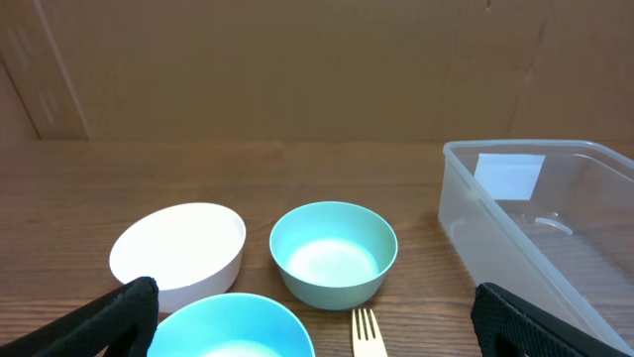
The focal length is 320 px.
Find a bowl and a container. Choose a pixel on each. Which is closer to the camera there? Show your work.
Bowl: at (333, 239), depth ~ 35.8 cm
Container: at (536, 212), depth ~ 41.0 cm
Depths: 35.8 < 41.0
Closer: bowl
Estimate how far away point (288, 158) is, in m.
0.55
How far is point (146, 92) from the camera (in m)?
0.56
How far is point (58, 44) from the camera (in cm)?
52.3
